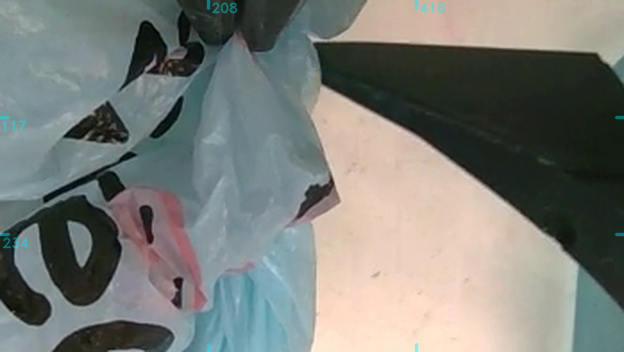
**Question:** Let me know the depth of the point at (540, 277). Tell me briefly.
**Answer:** It's about 38.9 cm away.

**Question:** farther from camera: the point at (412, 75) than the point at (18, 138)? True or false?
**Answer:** true

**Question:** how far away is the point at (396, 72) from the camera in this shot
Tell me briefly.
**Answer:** It's roughly 18.8 cm from the lens.

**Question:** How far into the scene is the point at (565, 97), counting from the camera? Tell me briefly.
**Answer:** Estimated at 17.7 cm.

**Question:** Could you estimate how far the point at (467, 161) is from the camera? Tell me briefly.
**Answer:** I'd say 17.1 cm.

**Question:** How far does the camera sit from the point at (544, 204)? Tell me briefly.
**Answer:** It's about 15.8 cm away.

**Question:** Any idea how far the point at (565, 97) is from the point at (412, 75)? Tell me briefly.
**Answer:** About 3.4 cm apart.

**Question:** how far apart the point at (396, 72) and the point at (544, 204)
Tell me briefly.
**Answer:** 4.9 cm or so.

